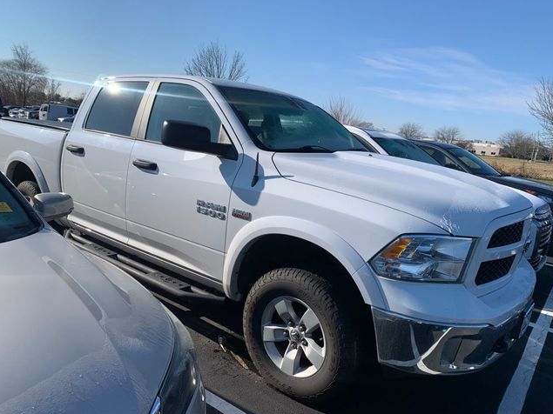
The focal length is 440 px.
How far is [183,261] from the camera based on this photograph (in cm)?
333

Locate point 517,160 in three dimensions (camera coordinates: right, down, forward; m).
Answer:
(32.32, -6.25, 59.34)

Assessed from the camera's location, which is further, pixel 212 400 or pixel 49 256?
pixel 212 400

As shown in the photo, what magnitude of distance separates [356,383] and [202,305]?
1.26 meters

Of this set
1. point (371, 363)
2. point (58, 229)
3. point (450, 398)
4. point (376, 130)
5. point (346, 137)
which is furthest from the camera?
point (376, 130)

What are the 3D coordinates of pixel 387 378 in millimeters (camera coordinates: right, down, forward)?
(622, 966, 2489)

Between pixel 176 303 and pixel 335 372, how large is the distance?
2032 mm

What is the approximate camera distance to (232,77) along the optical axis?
77.7ft

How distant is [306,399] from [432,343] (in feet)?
3.01

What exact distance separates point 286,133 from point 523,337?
2990 millimetres

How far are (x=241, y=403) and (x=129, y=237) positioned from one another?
1751mm

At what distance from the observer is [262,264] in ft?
10.1

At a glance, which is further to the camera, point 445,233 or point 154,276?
point 154,276

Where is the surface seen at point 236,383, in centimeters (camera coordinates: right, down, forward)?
(-27, 118, 297)

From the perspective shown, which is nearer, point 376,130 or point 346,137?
point 346,137

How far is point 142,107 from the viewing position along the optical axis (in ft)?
12.6

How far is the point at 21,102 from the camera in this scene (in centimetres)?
6434

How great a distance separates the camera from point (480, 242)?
2388 millimetres

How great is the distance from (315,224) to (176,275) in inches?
58.6

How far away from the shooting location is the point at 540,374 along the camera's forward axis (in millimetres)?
3498

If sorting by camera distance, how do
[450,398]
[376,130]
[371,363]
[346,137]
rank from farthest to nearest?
1. [376,130]
2. [346,137]
3. [450,398]
4. [371,363]

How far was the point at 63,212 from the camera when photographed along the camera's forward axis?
2.72 meters

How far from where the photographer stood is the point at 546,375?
3488 mm
